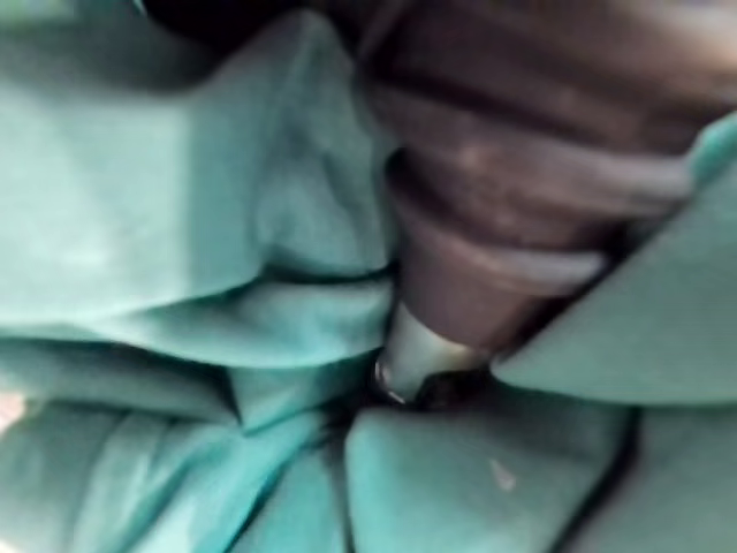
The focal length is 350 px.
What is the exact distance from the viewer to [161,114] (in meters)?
0.07

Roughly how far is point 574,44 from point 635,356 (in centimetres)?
5.9

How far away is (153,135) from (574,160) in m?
0.08

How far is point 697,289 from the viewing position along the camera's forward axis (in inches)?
2.92

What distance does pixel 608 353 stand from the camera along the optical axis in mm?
73

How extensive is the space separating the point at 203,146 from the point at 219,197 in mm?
11

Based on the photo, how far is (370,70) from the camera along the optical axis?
68 millimetres

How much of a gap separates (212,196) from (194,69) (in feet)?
0.09

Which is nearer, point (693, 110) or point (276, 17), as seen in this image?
point (693, 110)

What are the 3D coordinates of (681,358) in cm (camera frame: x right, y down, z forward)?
(6.5, 1.6, 7.4)

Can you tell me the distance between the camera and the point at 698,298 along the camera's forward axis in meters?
0.07

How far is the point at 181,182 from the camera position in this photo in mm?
73

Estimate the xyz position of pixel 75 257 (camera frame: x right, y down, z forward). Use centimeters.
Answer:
(-6.3, -0.6, 7.3)

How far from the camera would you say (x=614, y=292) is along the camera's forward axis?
6.9 cm

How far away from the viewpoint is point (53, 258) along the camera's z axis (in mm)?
72

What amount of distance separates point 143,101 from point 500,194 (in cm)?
6.8

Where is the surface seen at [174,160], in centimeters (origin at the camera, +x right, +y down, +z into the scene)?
(-4.1, -2.5, 7.0)

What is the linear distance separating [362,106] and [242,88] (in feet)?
0.08

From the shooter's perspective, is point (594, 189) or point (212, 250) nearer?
point (594, 189)

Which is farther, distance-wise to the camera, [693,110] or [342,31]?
[342,31]

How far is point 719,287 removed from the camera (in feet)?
0.25
